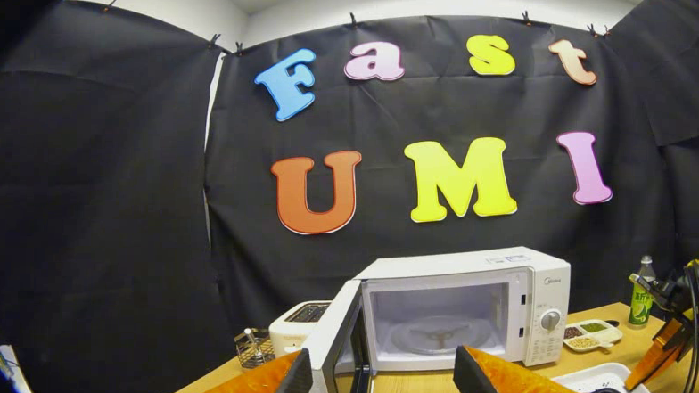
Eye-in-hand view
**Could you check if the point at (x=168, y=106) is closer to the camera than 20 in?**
no

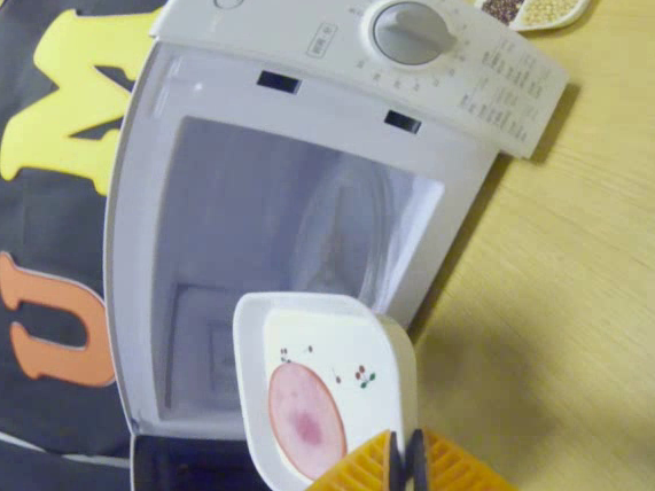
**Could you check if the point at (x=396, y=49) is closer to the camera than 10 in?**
yes

